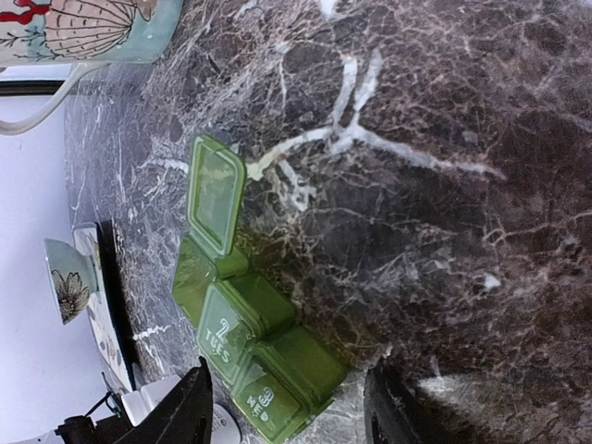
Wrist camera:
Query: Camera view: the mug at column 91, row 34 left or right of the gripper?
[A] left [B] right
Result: [A] left
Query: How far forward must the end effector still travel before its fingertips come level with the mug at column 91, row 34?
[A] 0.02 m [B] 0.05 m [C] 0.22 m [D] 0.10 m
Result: [D] 0.10 m
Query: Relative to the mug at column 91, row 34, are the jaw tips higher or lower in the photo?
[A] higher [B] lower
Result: [B] lower
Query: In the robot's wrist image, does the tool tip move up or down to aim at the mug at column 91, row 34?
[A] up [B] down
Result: [A] up
